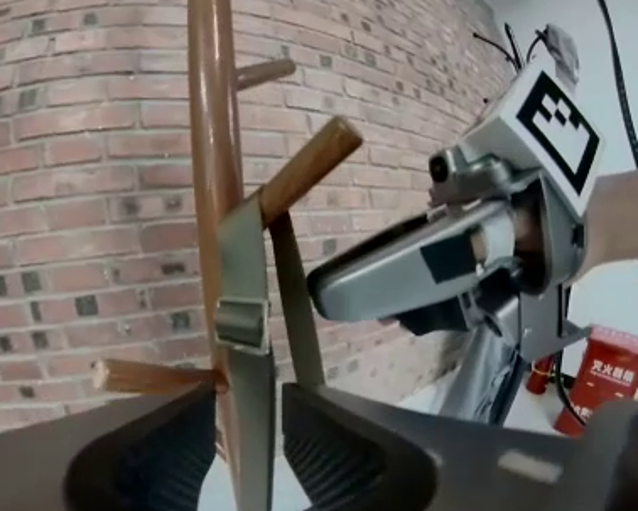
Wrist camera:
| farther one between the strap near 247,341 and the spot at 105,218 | The spot at 105,218. |
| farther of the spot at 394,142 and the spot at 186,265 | The spot at 394,142. |
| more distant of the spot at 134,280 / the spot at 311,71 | The spot at 311,71. |
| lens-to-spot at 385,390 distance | 835 millimetres. |
